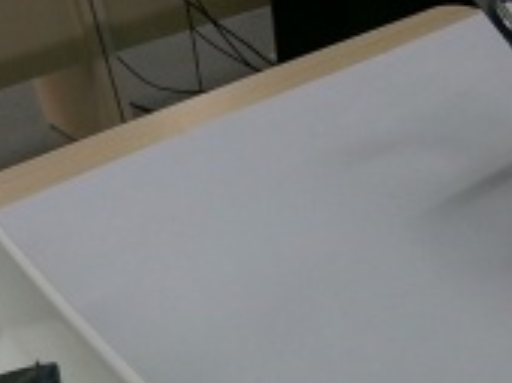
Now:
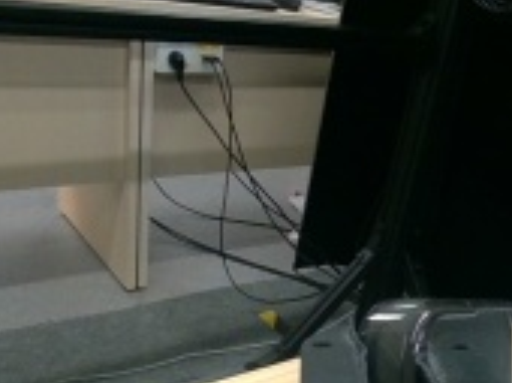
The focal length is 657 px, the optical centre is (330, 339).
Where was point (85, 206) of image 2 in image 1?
[67, 105]
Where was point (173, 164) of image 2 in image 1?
[133, 31]
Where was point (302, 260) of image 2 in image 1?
hidden
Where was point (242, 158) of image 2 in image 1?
[204, 8]
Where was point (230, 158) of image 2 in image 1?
[190, 11]
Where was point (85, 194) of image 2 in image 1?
[61, 87]
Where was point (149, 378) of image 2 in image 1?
hidden
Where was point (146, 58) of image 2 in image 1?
out of view
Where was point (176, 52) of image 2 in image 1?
out of view
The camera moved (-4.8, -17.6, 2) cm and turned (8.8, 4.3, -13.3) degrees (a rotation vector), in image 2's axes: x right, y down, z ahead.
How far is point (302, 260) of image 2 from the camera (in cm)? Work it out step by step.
Match in image 1: hidden, so can't triangulate
Depth ≈ 172.5 cm
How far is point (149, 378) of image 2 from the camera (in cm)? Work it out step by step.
Match in image 1: hidden, so can't triangulate
Depth ≈ 154.1 cm
